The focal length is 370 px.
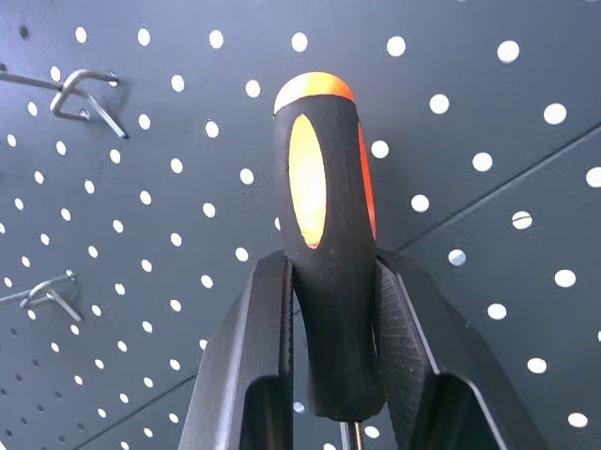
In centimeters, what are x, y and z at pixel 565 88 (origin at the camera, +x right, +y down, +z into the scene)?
(8.4, -4.4, 11.6)

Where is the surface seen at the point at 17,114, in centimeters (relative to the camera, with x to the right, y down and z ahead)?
(-14.3, -5.7, 18.5)

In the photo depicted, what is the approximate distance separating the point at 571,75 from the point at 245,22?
4.48 inches

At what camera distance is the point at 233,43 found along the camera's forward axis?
14.5 cm

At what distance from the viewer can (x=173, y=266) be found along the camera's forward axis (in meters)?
0.175

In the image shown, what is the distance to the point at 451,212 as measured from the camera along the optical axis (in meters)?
0.133

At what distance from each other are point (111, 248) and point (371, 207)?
14.6cm

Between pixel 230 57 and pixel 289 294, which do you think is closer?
pixel 289 294

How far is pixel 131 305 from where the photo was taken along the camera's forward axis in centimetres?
18.7

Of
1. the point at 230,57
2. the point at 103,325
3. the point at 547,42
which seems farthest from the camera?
the point at 103,325

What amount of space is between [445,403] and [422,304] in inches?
0.67

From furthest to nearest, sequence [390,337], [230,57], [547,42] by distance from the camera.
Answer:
[230,57] → [547,42] → [390,337]

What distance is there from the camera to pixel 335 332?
0.084 meters

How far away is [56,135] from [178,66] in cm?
7.7

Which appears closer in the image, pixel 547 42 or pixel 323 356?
pixel 323 356

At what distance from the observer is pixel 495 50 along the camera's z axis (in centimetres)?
11.9

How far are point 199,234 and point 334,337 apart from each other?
0.328 feet

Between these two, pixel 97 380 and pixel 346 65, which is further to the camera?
pixel 97 380

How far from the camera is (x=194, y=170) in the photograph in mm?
161

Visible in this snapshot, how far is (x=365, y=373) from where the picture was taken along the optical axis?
8.5cm

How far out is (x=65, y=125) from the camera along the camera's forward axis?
17.7 centimetres

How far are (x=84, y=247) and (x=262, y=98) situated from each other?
12.1 cm

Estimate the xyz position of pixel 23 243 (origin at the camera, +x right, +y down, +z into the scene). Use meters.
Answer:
(-0.151, 0.009, 0.201)
